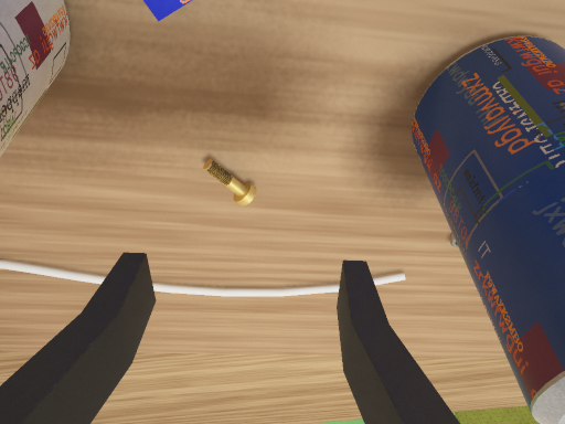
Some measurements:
Let me know the depth of the point at (83, 232).
=> 22.3 cm
how far past the can at (507, 197) is the point at (129, 199), depth-wise
=> 9.1 cm
The bolt at (240, 188) from the point at (129, 199), distance?
=> 5.8 cm
How far does the camera sit from the point at (225, 163)?
=> 19.5 cm
Which one's further back, the point at (327, 209) or the point at (28, 145)?
=> the point at (327, 209)
Along the viewing direction, how far away is the bolt at (240, 188)?
=> 19.5 cm
the depth at the point at (310, 162)?
=> 19.6 cm
